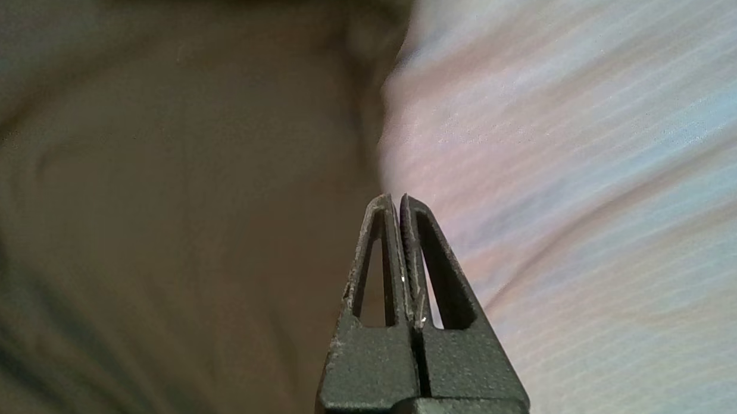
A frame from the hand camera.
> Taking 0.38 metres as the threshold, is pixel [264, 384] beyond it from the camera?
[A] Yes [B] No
B
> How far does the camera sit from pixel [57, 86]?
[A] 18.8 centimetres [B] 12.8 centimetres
A
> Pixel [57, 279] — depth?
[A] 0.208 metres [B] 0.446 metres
A
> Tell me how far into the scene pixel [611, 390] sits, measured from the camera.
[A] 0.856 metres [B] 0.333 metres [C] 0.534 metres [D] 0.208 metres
D
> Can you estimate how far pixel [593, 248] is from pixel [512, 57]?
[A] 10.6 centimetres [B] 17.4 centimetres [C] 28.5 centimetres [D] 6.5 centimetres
A
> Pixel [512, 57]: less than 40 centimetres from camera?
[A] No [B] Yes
B
